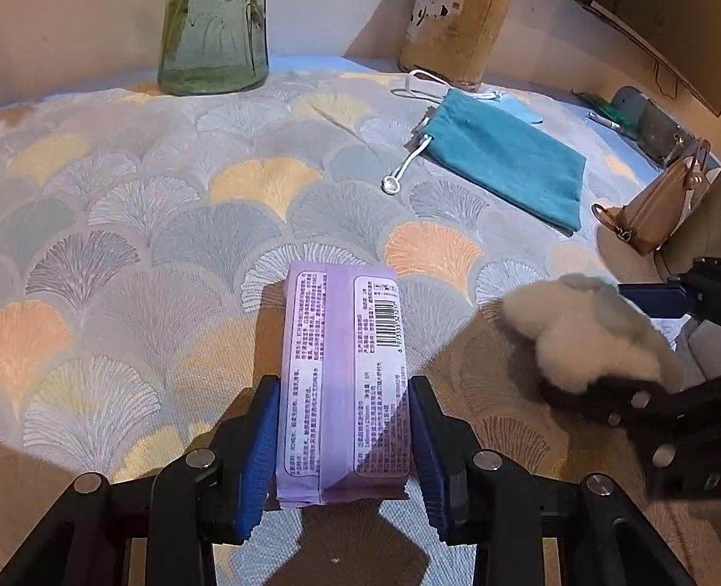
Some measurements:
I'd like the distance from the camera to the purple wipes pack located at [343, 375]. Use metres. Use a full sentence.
The depth of the purple wipes pack located at [343, 375] is 0.11 m.
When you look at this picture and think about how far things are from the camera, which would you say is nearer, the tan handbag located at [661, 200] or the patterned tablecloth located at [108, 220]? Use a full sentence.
Between the tan handbag located at [661, 200] and the patterned tablecloth located at [108, 220], the one more in the foreground is the patterned tablecloth.
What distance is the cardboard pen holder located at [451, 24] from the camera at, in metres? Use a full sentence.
The cardboard pen holder located at [451, 24] is at a depth of 0.29 m.
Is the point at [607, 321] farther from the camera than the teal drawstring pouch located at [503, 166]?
Nope.
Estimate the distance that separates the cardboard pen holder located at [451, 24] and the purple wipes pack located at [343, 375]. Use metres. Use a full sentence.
A string stretched from the cardboard pen holder located at [451, 24] to the purple wipes pack located at [343, 375] would measure 0.34 m.
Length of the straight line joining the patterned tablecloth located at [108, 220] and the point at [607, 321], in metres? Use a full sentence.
The 3D distance between the patterned tablecloth located at [108, 220] and the point at [607, 321] comes to 0.22 m.
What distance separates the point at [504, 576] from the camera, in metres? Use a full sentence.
The camera is separated from the point at [504, 576] by 0.05 m.
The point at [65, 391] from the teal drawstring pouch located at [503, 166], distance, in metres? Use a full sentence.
The teal drawstring pouch located at [503, 166] lies at a distance from the point at [65, 391] of about 0.28 m.
